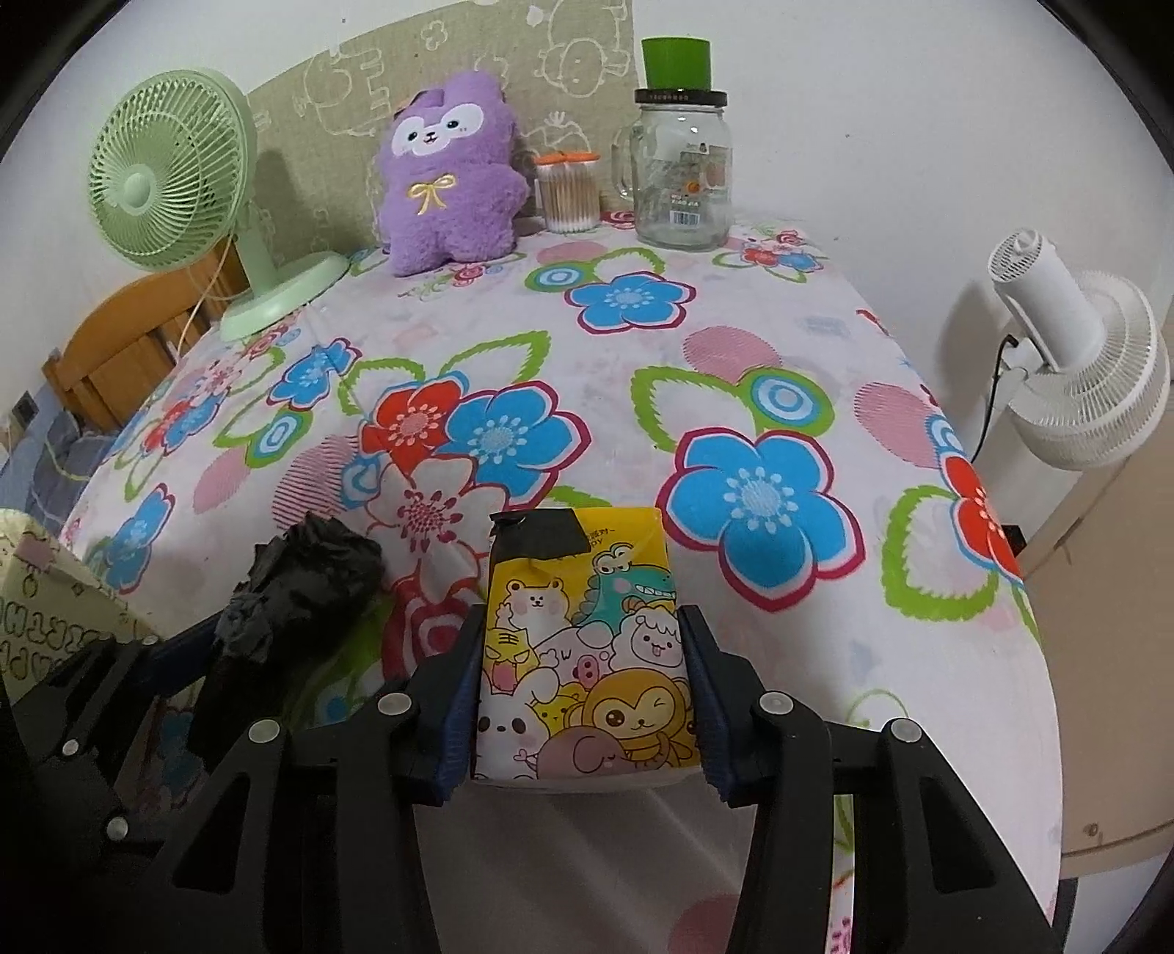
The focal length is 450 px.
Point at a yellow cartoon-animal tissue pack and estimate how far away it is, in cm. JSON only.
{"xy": [585, 704], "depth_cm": 8.9}
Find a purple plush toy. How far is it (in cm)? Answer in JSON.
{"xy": [454, 200], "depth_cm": 30.4}
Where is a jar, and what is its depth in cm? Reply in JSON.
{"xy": [679, 140], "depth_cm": 25.3}
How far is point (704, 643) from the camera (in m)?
0.10
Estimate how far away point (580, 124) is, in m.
0.34
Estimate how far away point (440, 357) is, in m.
0.25
